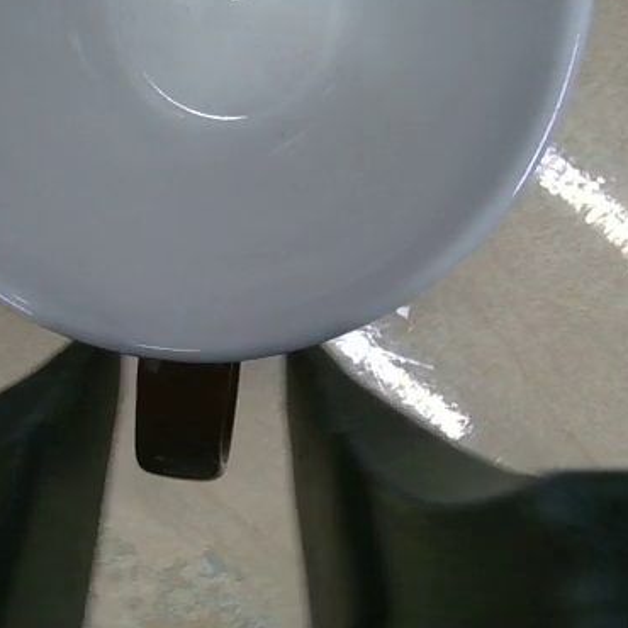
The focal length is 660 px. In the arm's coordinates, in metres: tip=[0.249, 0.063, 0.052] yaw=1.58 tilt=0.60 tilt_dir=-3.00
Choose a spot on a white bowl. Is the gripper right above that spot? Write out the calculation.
White bowl: at (199, 80)
Going straight down, the gripper lands at: (201, 338)
Error right in the image ≈ -0.003 m
Error up in the image ≈ 0.056 m
Image right, in the arm's axes = (cos(yaw), sin(yaw)) = (cos(1.58), sin(1.58)) = (-0.009, 1.000)
Image up, in the arm's axes = (-sin(yaw), cos(yaw)) = (-1.000, -0.009)
Move = error right × image right + error up × image up = -0.003 × (-0.009, 1.000) + 0.056 × (-1.000, -0.009) = (-0.056, -0.004) m
Target = tip + move = (0.249, 0.063) + (-0.056, -0.004) = (0.193, 0.059) m
Distance to move = √((-0.056)² + (-0.004)²) = 0.056 m
Lined up (within 0.02 m)? 0.056 ≥ 0.02, so no
